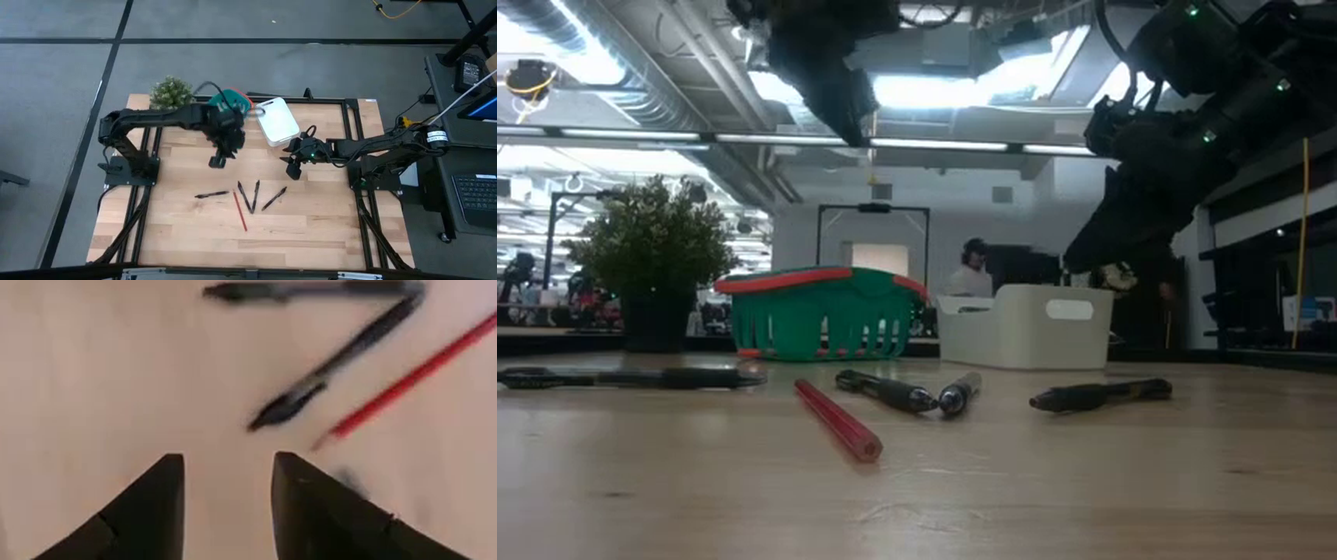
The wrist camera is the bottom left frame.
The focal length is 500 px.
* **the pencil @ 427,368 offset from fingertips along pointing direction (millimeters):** 197
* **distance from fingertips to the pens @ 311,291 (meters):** 0.223
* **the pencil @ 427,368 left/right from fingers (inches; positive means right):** +5.5
